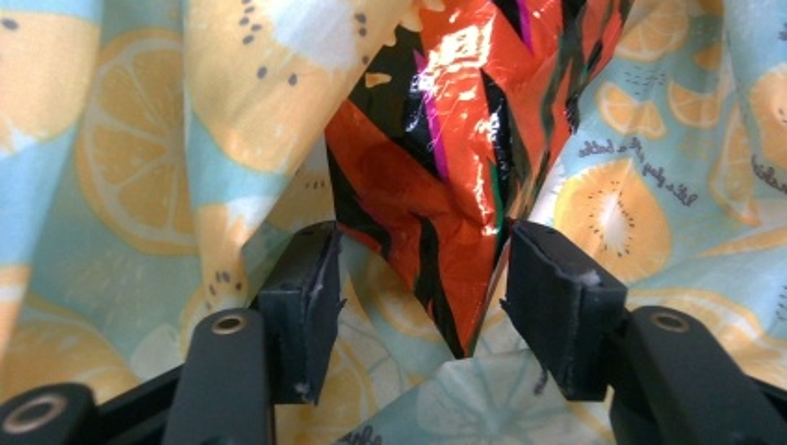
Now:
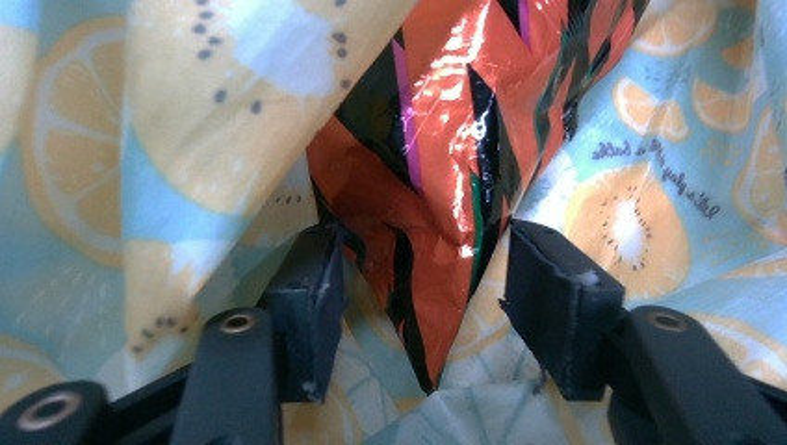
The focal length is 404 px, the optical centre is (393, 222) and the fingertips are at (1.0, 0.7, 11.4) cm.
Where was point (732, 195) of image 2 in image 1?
[707, 184]
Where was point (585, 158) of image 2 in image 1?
[572, 156]
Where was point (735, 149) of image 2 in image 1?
[709, 143]
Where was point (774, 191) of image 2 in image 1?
[745, 178]
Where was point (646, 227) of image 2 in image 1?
[629, 217]
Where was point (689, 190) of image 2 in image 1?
[668, 182]
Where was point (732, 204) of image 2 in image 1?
[708, 192]
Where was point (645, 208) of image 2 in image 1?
[627, 200]
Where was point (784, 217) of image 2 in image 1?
[754, 201]
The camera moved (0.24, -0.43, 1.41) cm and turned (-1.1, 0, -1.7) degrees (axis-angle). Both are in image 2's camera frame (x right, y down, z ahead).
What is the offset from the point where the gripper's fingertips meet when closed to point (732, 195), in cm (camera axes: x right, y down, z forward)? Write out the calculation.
Same point in image 1: (707, 184)
Lens distortion: small
Corrected for the turn = (707, 184) rotated by (1.1, 0, 1.7) degrees = (709, 186)
Shift in x = 709 − 732 = -23 px
Pixels from centre = 709 − 393 = 316 px
Depth = (focal length × move right − pixels from centre × move ahead) / shift = (404 × 0.24 − 316 × 1.41) / (-23) = (96.96 − 445.56) / (-23) = -348.6 / (-23) = 15.2 cm
Right of the camera = (x − centre x) × depth / focal length = (732 − 393) × 15.2 / 404 = 12.8 cm
Down from the camera = (y − centre y) × depth / focal length = (195 − 222) × 15.2 / 404 = -1.0 cm
Offset = (right, down, depth) − fingertips = (12.8, -1.0, 15.2) − (1.0, 0.7, 11.4) = (11.8, -1.7, 3.8) cm
Is that point where the fingertips would close? no
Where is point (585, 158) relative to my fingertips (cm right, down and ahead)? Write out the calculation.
Same point in image 1: (572, 156)
Lens distortion: small
Corrected for the turn = (572, 156) rotated by (1.1, 0, 1.7) degrees = (575, 153)
Shift in x = 575 − 585 = -10 px
Pixels from centre = 575 − 393 = 182 px
Depth = (focal length × move right − pixels from centre × move ahead) / shift = (404 × 0.24 − 182 × 1.41) / (-10) = (96.96 − 256.62) / (-10) = -159.66 / (-10) = 16.0 cm
Right of the camera = (x − centre x) × depth / focal length = (585 − 393) × 16.0 / 404 = 7.6 cm
Down from the camera = (y − centre y) × depth / focal length = (158 − 222) × 16.0 / 404 = -2.5 cm
Offset = (right, down, depth) − fingertips = (7.6, -2.5, 16.0) − (1.0, 0.7, 11.4) = (6.6, -3.2, 4.6) cm
Is that point where the fingertips would close? no
